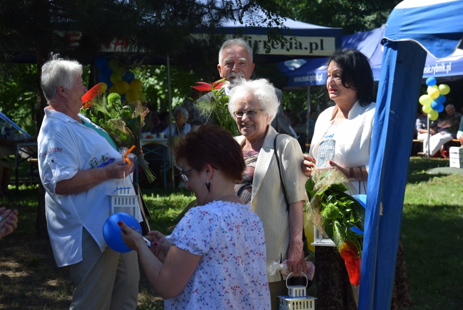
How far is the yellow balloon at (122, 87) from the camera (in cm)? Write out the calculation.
Edges: (115, 87), (129, 87)
Actual size ~ 26.5 cm
Apparent size = 129 - 115 = 14 px
Focal length ~ 560 px
Depth = focal length * actual size / apparent size = 560 * 26.5 / 14 = 1060.0 cm
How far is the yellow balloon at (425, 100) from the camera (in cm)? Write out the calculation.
Edges: (418, 99), (433, 99)
Actual size ~ 39.7 cm
Apparent size = 433 - 418 = 15 px
Depth = focal length * actual size / apparent size = 560 * 39.7 / 15 = 1482.1 cm
